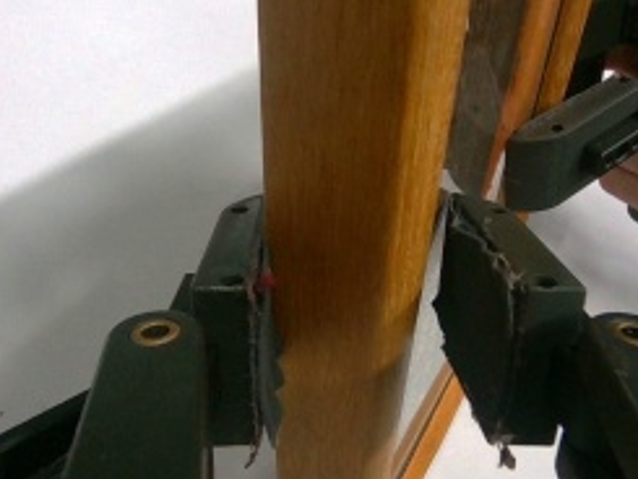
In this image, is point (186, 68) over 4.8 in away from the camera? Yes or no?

yes

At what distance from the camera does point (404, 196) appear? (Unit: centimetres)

7.1 cm

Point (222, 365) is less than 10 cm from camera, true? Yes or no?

yes

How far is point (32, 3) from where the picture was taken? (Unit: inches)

9.4 in

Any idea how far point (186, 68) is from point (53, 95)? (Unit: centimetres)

6.2 cm

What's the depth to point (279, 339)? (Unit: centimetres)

9.1 cm

